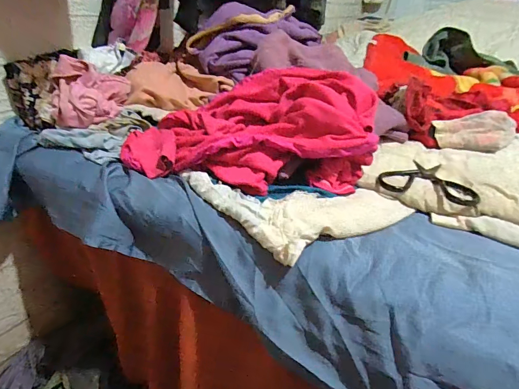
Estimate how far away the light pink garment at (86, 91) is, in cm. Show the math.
Opposite edges: (52, 92), (130, 91)
Real size across the line of sight ≈ 14.1 cm
Apparent size = √((130 − 52)² + (92 − 91)²) = 78 px
Focal length ≈ 350 px
Depth = focal length × real size / apparent size = 350 × 14.1 / 78 = 63.3 cm
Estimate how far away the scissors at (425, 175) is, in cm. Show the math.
Opposite edges: (376, 178), (480, 199)
Real size across the line of sight ≈ 16.3 cm
Apparent size = √((480 − 376)² + (199 − 178)²) = 106 px
Depth = focal length × real size / apparent size = 350 × 16.3 / 106 = 53.8 cm
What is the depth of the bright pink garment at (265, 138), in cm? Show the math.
Opposite edges: (121, 147), (378, 146)
Real size across the line of sight ≈ 39.3 cm
Apparent size = √((378 − 121)² + (147 − 146)²) = 257 px
Depth = focal length × real size / apparent size = 350 × 39.3 / 257 = 53.5 cm
